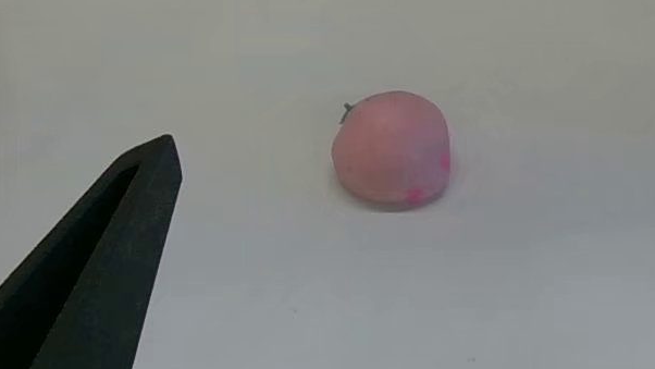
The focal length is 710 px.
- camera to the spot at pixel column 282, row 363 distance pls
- 30.7 centimetres
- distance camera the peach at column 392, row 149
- 33.8 centimetres
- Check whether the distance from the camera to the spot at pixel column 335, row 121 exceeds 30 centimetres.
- yes
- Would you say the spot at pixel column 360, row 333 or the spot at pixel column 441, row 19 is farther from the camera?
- the spot at pixel column 441, row 19
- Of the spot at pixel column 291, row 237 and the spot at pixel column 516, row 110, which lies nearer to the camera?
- the spot at pixel column 291, row 237
